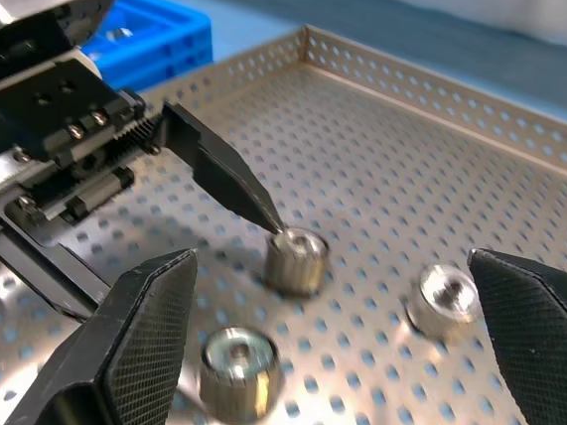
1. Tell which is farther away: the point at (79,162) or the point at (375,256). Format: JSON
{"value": "point at (375,256)"}
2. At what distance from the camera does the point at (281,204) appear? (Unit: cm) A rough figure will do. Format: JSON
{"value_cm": 28}
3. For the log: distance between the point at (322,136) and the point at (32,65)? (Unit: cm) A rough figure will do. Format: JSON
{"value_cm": 24}
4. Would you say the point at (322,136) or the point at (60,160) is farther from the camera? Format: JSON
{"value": "point at (322,136)"}
